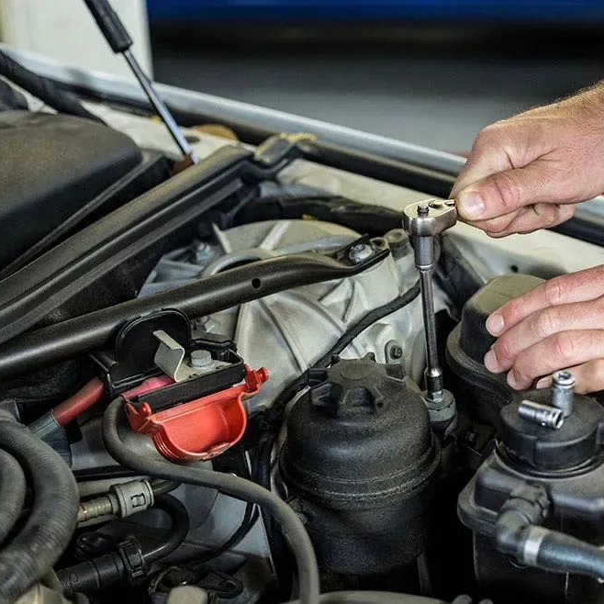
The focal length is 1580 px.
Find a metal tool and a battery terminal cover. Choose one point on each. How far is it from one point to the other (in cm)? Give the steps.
Metal tool: pixel (423, 259), depth ≈ 107.1 cm
Battery terminal cover: pixel (198, 421), depth ≈ 101.1 cm
Difference in the image plane ≈ 17.6 cm
Depth difference = 107.1 - 101.1 = 6.0 cm
Straight-line distance = √(difference in the image plane² + depth difference²) = √(17.6² + 6.0²) = 18.6 cm
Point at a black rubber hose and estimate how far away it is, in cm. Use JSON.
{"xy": [224, 488], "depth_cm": 93.3}
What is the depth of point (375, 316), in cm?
117.8
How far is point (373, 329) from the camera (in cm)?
118.7
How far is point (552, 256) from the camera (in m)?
1.276
